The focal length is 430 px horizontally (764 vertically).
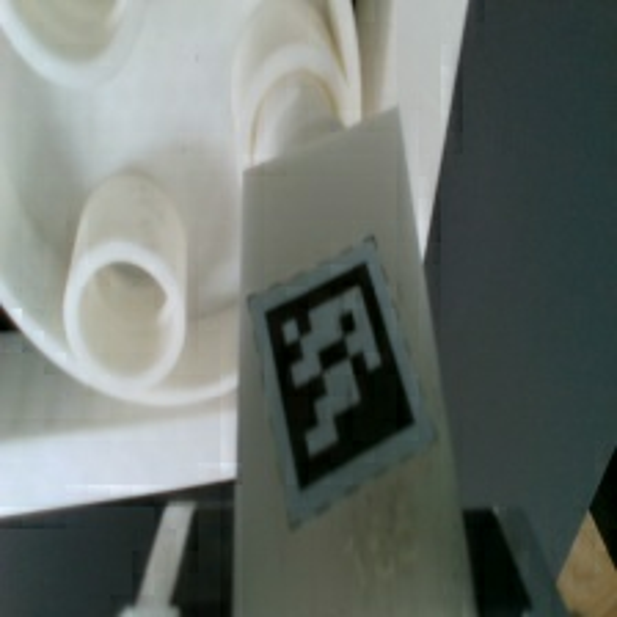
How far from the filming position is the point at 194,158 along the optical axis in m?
0.131

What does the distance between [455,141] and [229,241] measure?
0.085 m

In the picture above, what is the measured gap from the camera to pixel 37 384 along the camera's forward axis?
14.7 cm

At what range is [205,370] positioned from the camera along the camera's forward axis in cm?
14.8

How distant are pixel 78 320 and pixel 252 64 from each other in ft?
0.202

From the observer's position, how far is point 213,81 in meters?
0.124

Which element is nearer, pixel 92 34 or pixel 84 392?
pixel 92 34

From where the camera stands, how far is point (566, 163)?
174 mm

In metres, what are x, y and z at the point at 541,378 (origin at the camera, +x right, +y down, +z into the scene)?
(0.115, 0.021, 0.220)

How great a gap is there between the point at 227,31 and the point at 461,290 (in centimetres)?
11.8

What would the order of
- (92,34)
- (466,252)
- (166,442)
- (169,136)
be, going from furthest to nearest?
(466,252), (166,442), (169,136), (92,34)

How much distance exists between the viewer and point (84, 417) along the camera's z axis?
0.467 ft

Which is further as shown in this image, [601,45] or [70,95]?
[601,45]

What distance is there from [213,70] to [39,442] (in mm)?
87

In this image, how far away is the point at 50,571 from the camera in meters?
0.205

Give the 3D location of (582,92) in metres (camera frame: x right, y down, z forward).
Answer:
(0.101, -0.044, 0.163)

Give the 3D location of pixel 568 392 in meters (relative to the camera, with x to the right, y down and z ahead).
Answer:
(0.134, 0.026, 0.229)

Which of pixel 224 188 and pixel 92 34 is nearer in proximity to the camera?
pixel 92 34

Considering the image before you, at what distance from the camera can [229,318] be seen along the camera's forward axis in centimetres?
15.6

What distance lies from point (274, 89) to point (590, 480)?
0.860ft

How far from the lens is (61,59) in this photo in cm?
9.4

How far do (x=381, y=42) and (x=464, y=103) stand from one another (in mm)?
53

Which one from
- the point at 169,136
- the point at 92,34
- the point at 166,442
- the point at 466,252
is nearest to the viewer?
the point at 92,34
